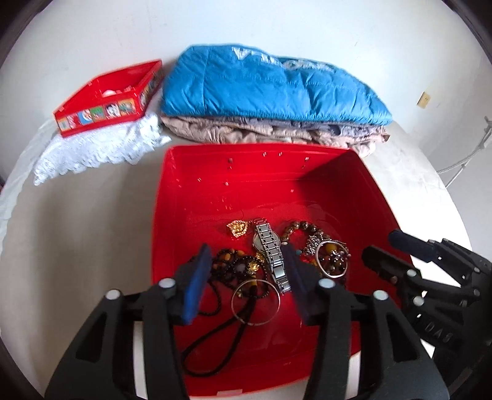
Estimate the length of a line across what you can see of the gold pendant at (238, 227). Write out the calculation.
Physical span ~ 2.4 cm
Opposite edges: (231, 232), (248, 222)
Span in the image = sqrt((248 - 231)**2 + (232 - 222)**2) = 20 px
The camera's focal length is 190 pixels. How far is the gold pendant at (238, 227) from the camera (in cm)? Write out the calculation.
Distance from the camera = focal length * physical span / span in the image = 190 * 2.4 / 20 = 22.8 cm
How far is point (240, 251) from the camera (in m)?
0.195
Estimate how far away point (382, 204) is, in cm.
19.0
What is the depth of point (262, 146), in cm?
21.2
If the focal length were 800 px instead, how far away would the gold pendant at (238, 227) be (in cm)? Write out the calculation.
Distance from the camera = focal length * physical span / span in the image = 800 * 2.4 / 20 = 96.0 cm
